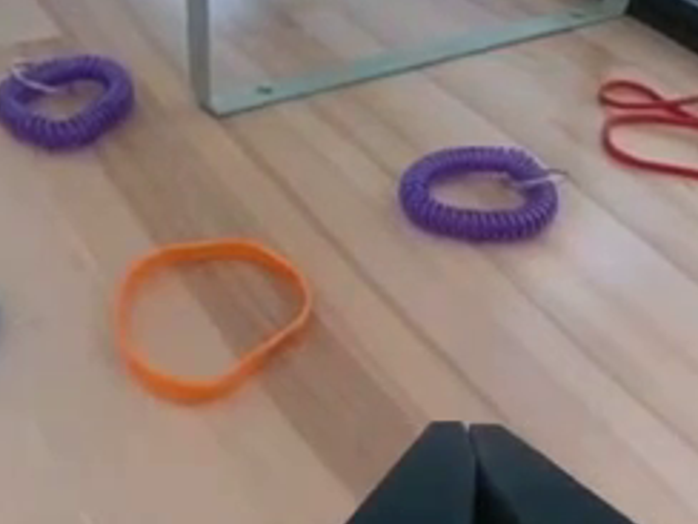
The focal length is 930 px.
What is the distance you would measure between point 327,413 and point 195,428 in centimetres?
3.4

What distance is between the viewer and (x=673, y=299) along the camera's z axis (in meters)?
0.288

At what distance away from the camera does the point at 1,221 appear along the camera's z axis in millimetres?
294

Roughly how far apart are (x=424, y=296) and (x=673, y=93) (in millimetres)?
183

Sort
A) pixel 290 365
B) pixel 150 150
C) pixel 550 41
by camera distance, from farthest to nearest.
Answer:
pixel 550 41, pixel 150 150, pixel 290 365

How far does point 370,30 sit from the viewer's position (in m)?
0.420

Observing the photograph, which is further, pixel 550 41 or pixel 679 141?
pixel 550 41

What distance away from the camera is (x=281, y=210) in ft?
1.017

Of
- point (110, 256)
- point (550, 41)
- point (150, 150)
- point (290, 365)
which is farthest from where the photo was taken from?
point (550, 41)

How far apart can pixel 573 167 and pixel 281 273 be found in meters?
0.127

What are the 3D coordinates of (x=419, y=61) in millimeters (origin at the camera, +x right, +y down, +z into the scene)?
(30, -85, 398)

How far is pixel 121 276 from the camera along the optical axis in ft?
0.915

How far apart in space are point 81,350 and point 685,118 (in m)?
0.255

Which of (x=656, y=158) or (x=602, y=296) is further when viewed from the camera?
(x=656, y=158)

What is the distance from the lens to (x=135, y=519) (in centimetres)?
21.2

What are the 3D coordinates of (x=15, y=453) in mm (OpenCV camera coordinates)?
(-80, 46, 225)

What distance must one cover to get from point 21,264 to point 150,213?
44 millimetres

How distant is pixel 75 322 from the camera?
262mm

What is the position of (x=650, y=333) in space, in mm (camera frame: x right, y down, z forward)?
(91, 22, 274)

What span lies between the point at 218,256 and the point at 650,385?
5.26 inches

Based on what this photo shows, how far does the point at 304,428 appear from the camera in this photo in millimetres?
237

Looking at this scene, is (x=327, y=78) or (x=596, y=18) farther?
(x=596, y=18)

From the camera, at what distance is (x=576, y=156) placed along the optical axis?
0.350 metres
